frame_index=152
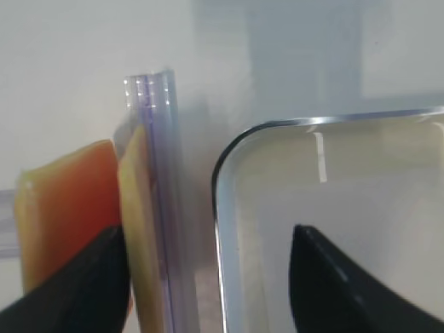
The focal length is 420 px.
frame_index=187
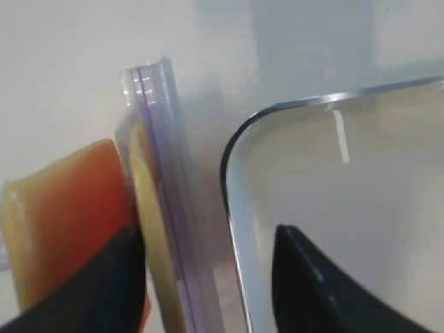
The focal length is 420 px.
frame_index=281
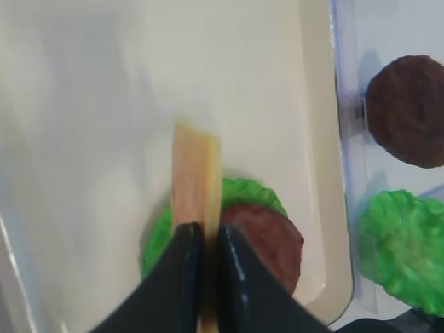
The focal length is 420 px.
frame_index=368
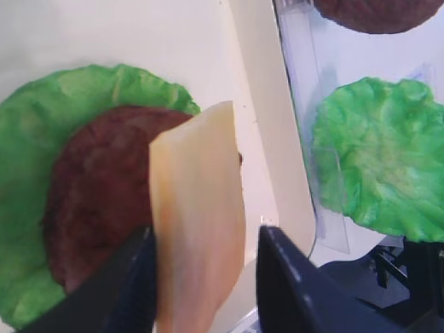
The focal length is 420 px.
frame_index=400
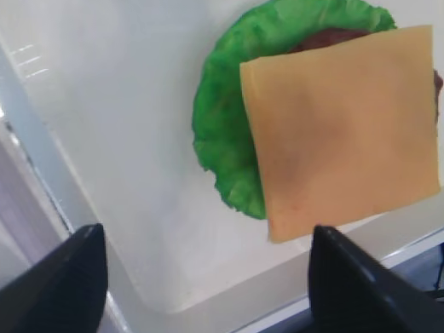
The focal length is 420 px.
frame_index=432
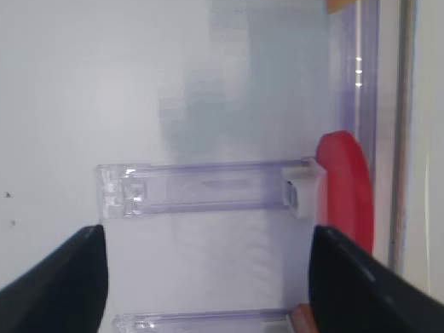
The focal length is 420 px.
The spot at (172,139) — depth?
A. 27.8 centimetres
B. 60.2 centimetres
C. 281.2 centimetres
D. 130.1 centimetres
A
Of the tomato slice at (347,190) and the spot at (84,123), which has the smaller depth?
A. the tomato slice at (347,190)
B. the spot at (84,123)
A
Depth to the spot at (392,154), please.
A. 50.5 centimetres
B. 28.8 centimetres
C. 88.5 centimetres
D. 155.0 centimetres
B
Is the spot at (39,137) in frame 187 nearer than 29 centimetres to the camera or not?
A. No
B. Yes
B
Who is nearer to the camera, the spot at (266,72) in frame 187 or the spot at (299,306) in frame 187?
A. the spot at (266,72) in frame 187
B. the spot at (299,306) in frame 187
B
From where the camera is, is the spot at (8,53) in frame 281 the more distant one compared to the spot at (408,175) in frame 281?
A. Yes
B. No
B
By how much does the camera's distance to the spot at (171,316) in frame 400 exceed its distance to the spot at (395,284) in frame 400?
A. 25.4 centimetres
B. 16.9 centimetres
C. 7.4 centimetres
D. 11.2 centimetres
B
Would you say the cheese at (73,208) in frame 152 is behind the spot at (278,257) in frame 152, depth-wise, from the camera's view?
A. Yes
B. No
B
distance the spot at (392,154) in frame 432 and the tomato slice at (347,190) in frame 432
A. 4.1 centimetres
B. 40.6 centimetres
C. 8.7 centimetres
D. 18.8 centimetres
C
